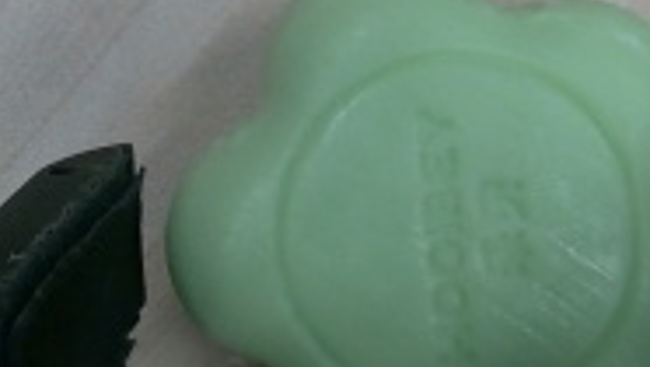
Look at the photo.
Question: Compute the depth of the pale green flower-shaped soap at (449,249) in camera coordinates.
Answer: 81 millimetres

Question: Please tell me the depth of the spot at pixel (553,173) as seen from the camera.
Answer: 80 millimetres

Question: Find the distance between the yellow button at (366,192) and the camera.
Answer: not visible

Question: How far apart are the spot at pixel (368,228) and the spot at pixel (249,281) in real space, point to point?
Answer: 14 millimetres

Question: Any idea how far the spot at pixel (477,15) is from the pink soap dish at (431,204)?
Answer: can't see any pink soap dish

